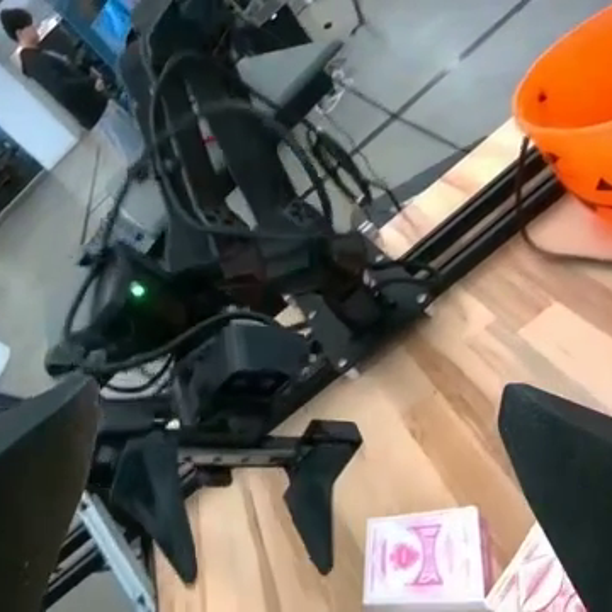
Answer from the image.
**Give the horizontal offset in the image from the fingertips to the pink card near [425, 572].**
Right 4.6 inches.

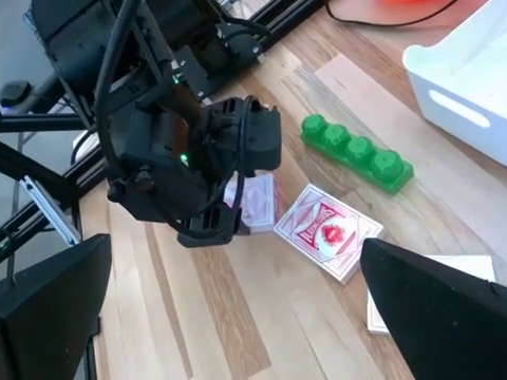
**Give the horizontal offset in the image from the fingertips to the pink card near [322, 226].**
Right 4.2 inches.

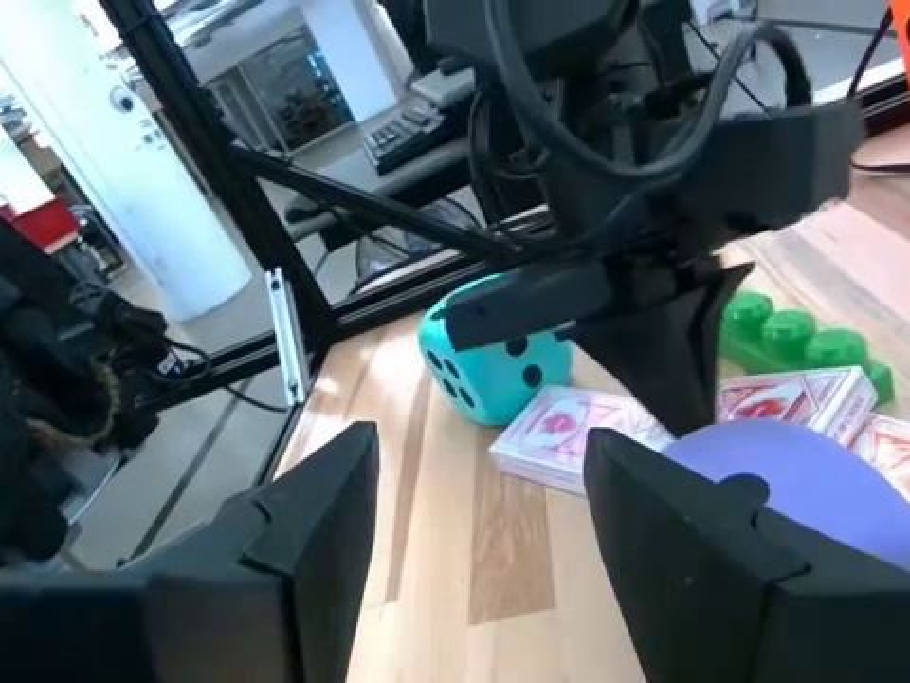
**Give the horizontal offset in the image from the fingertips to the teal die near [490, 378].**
Right 1.2 inches.

